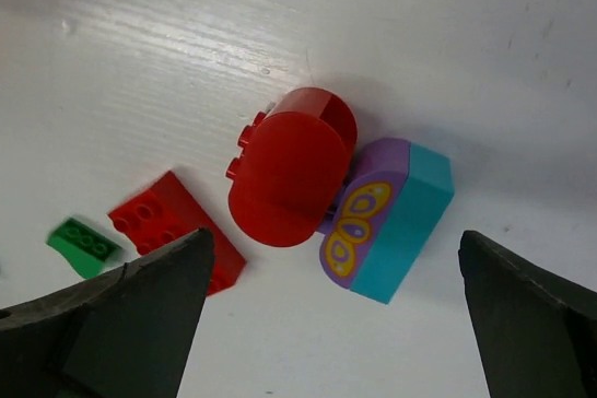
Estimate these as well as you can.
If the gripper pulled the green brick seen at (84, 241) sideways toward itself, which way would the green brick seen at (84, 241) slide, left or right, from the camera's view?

right

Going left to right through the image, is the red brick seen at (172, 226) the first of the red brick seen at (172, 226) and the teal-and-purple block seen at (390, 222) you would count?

yes

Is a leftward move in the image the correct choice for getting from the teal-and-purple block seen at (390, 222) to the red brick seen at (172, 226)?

yes

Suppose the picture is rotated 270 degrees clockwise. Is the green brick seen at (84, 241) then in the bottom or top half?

bottom

